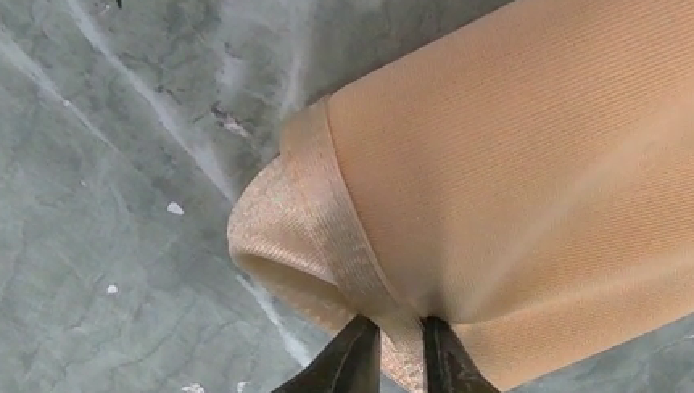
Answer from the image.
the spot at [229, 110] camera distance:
12.3 centimetres.
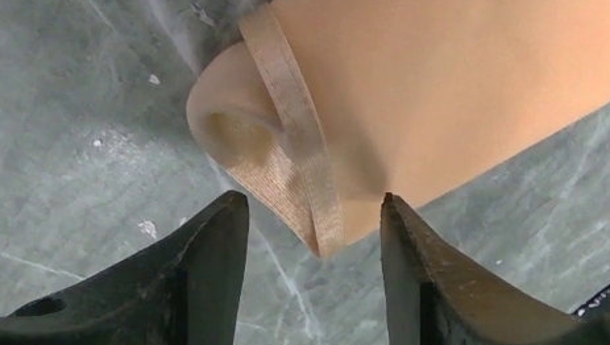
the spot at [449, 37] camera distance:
13.1 centimetres.
